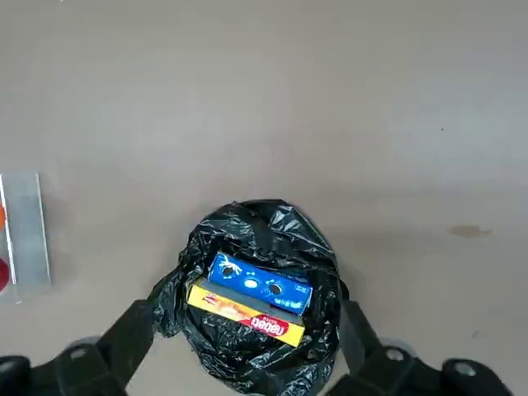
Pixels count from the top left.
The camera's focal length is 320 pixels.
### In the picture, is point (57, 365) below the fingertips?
Yes.

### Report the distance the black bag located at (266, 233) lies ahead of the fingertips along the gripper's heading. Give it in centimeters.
34

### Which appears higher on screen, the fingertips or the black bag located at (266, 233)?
The black bag located at (266, 233).

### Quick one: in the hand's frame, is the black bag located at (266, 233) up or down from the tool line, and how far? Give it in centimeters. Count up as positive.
-4

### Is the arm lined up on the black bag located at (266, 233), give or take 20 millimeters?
No.

